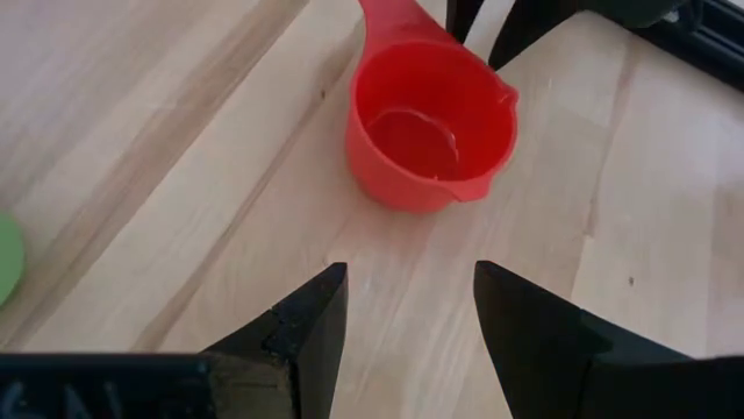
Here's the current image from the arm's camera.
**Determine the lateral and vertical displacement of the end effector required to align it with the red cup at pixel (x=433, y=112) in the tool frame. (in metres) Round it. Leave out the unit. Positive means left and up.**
(-0.03, 0.03)

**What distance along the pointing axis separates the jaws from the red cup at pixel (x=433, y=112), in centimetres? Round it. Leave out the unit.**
15

